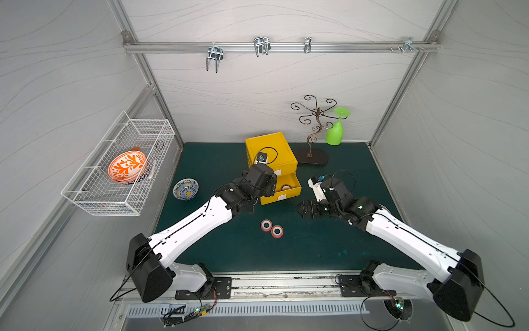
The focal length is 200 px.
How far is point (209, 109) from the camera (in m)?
1.09
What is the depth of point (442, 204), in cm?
77.5
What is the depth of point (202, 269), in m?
0.66
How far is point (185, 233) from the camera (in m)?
0.45
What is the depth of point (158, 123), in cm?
78.1
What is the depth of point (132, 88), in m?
0.84
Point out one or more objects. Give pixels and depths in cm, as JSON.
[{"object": "orange white patterned bowl", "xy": [127, 167], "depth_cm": 68.3}, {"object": "aluminium top rail", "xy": [432, 47], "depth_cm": 80.6}, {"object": "blue yellow patterned plate", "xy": [185, 189], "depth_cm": 101.6}, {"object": "white wire basket", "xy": [120, 175], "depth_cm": 65.8}, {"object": "bronze scroll metal stand", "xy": [308, 155], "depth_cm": 115.4}, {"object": "green plastic wine glass", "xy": [334, 135], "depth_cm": 97.5}]
